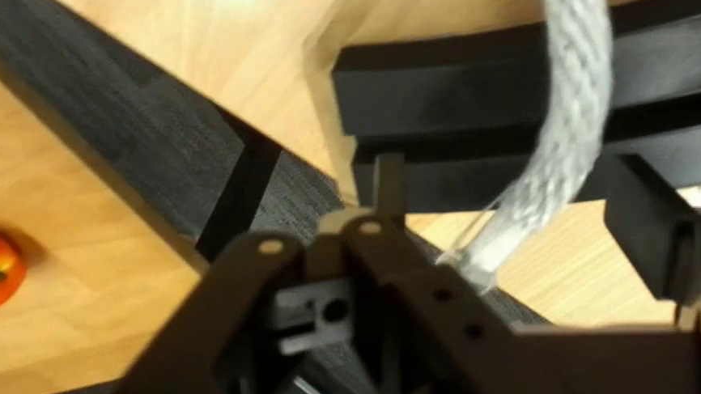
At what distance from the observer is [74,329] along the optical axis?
0.739m

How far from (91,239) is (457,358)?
607 millimetres

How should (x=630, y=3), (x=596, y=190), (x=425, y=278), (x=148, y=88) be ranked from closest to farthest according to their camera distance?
(x=425, y=278) → (x=630, y=3) → (x=596, y=190) → (x=148, y=88)

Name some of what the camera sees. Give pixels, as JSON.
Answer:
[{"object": "braided rope", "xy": [581, 54]}]

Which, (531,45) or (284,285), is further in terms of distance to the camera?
(531,45)

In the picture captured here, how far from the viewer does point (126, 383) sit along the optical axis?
0.285ft

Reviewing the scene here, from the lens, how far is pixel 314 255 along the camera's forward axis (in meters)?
0.124

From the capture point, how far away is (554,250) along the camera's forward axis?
1.097 feet

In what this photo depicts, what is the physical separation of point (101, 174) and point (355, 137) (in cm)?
42.5

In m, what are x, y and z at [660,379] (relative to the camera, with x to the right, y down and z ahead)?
(0.044, 0.026, 0.082)

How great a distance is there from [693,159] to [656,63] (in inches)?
1.56

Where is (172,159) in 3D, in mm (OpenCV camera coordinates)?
(-468, -101, 1632)

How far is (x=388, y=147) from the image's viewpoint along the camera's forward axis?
217 millimetres

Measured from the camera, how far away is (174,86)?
147.2cm

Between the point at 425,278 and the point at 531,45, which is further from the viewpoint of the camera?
the point at 531,45

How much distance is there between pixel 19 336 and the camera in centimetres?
76.8

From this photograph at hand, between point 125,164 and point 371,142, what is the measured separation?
158.0 centimetres

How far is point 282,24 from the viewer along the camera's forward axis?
258 mm
